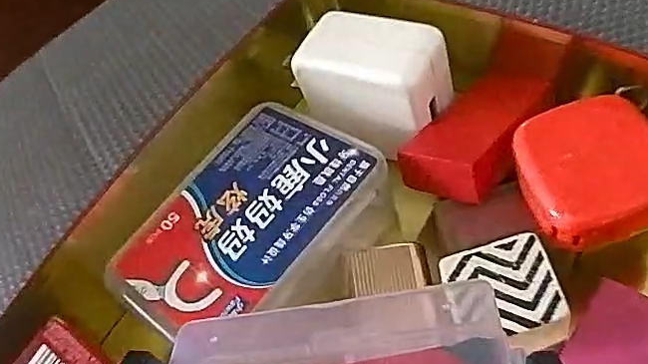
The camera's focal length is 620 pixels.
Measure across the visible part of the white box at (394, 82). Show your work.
Actual size ≈ 5.6 cm
Endpoints: (306, 35), (445, 110)
Size in pixels = √((445 - 306)² + (110 - 35)²) = 158 px
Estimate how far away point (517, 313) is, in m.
0.158
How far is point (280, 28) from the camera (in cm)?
23.5
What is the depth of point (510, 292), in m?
0.162
